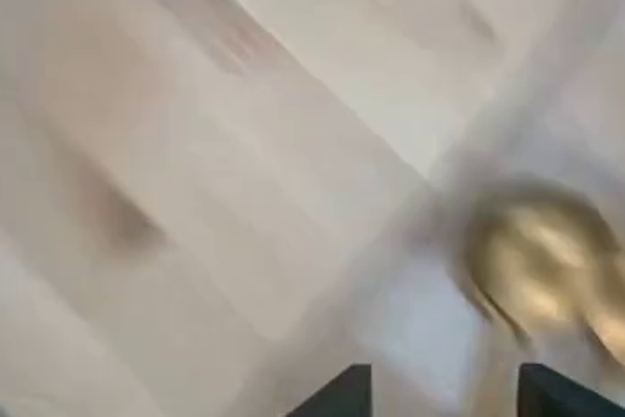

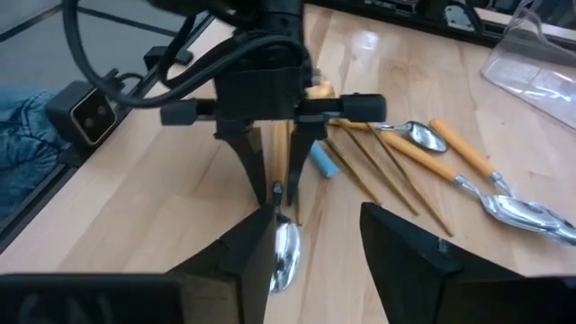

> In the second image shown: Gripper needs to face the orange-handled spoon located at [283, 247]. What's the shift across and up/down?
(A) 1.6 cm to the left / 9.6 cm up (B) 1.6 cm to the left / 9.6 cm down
B
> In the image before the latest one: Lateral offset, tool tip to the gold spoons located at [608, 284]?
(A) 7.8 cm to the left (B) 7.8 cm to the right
B
